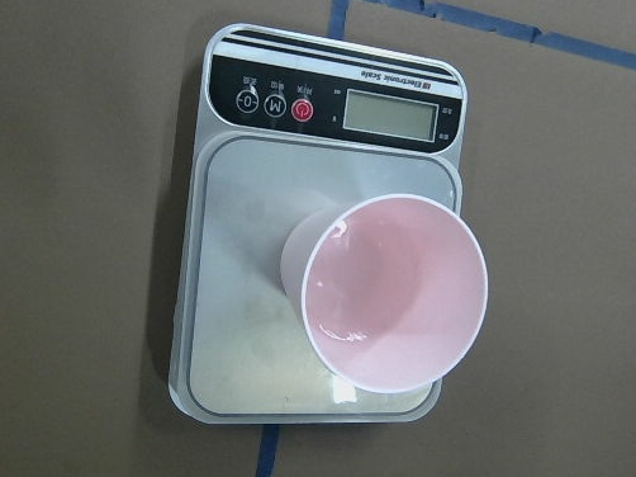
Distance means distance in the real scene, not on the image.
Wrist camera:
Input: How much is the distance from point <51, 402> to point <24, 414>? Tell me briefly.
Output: Close to 1.4 cm.
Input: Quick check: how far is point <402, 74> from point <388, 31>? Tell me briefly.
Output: About 3.4 cm.
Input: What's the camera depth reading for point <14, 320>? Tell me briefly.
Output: It's about 30.3 cm away.
